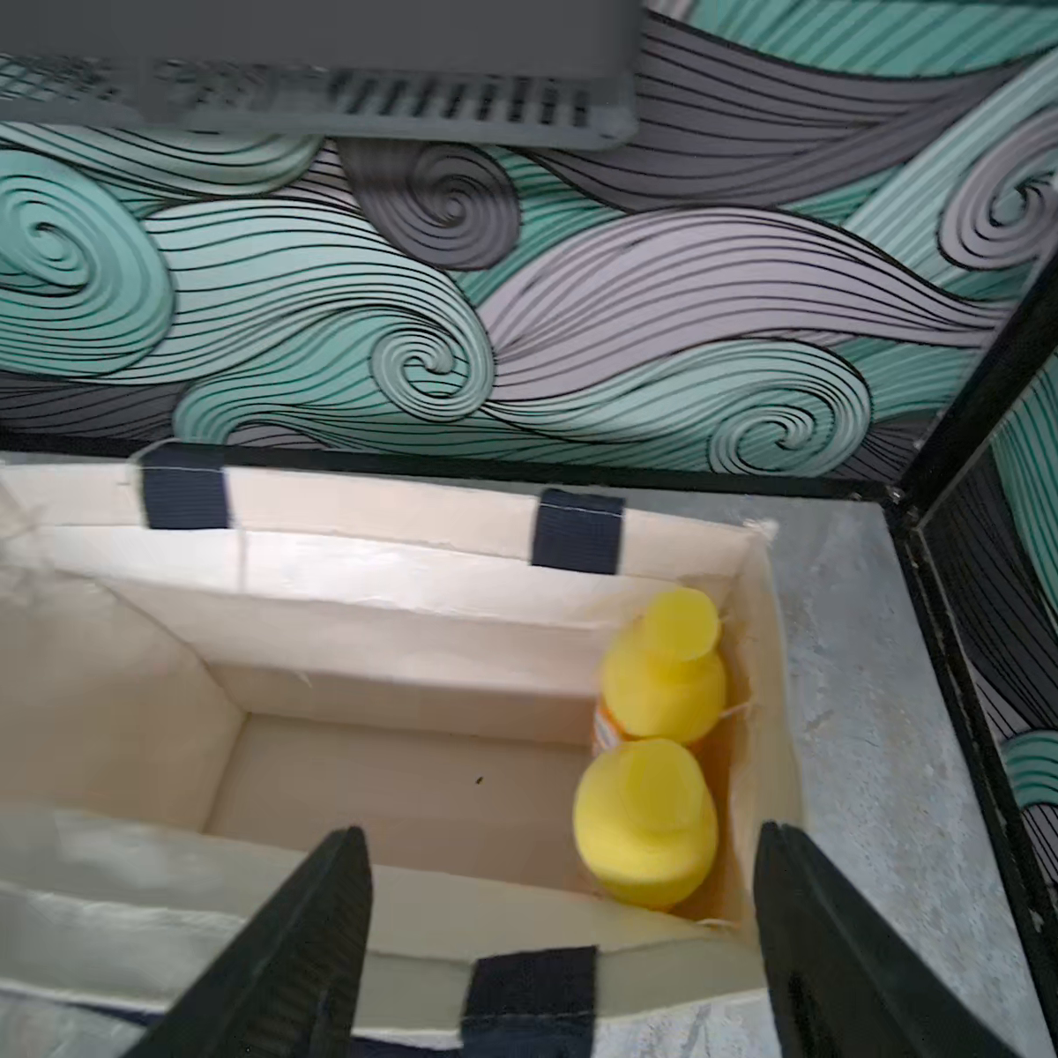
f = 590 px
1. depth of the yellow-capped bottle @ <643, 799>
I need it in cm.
20.1 centimeters
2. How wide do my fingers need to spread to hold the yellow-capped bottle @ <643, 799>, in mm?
49 millimeters
